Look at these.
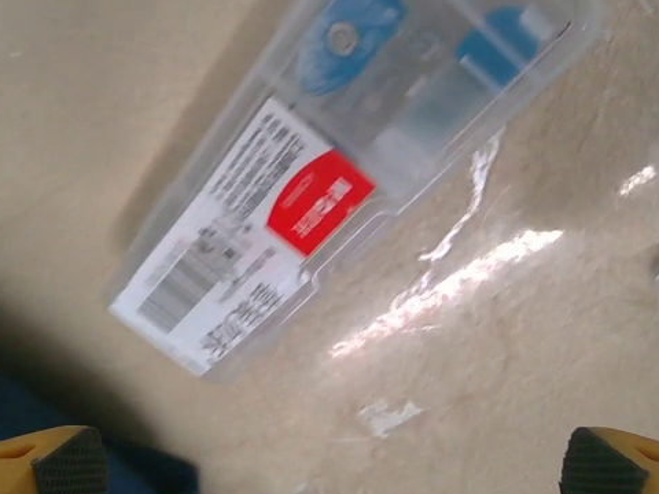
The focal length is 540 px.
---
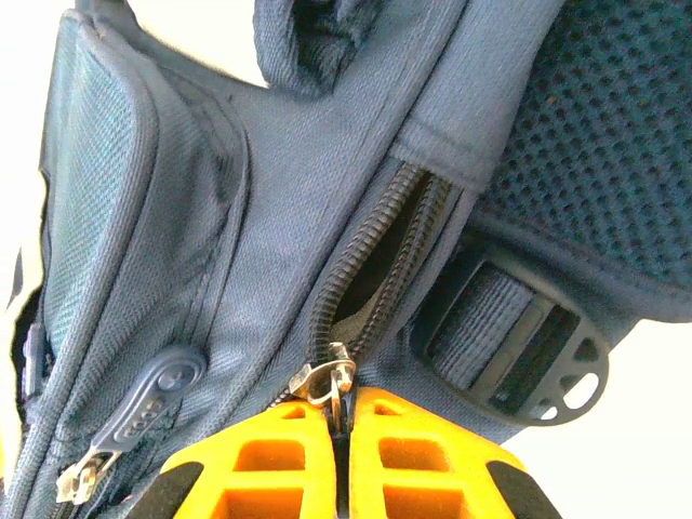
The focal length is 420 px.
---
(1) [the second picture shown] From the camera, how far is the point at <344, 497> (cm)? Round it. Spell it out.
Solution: Eight centimetres.
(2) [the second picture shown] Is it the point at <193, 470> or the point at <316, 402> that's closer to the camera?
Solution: The point at <193, 470>.
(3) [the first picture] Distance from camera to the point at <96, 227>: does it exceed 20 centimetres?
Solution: Nope.
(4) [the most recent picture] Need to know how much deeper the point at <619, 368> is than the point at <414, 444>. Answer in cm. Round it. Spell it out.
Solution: Eight centimetres.
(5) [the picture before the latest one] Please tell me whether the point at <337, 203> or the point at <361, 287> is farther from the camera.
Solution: The point at <361, 287>.
